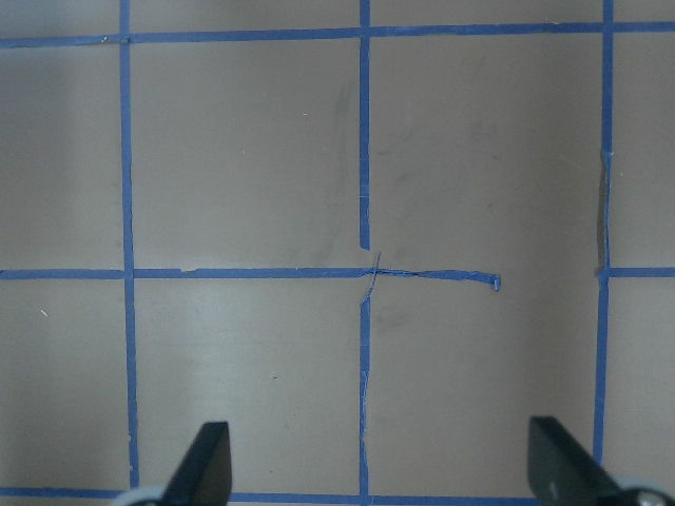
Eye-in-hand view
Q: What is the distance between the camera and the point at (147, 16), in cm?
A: It's about 49.1cm away.
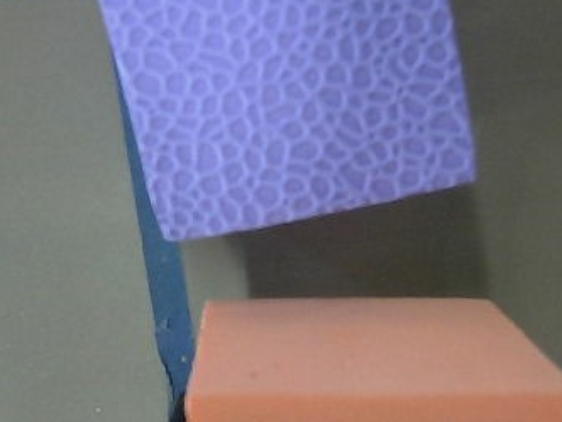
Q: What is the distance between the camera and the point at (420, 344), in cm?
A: It's about 13.7cm away.
